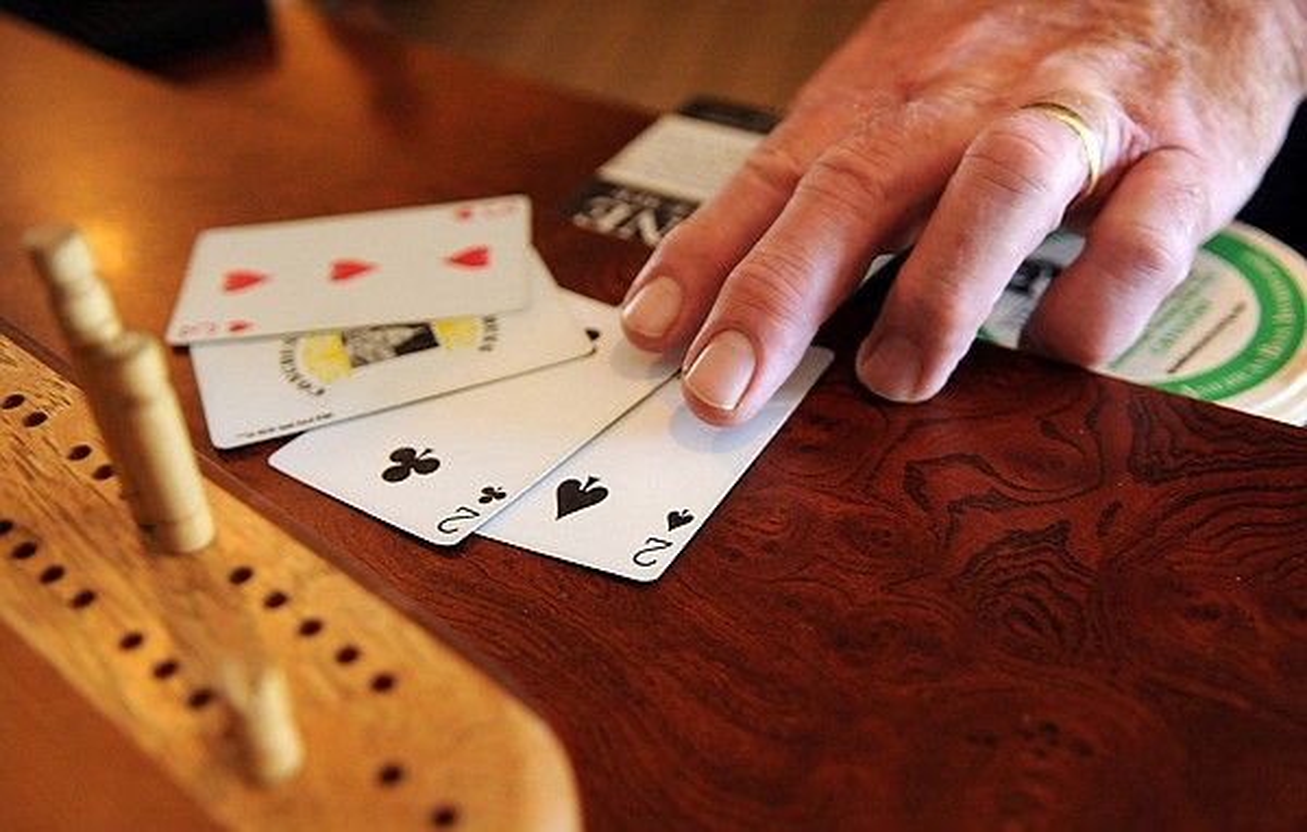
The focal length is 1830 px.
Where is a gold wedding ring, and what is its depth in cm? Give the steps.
Location: (1081, 136)
Opposite edges: (1053, 101), (1096, 186)
Span in the image = sqrt((1096 - 1053)^2 + (186 - 101)^2) = 95 px
Real span ≈ 1.7 cm
Distance from the camera = focal length * real span / span in the image = 1830 * 1.7 / 95 = 32.7 cm
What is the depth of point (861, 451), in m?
0.311
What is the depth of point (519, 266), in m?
0.359
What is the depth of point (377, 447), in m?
0.314
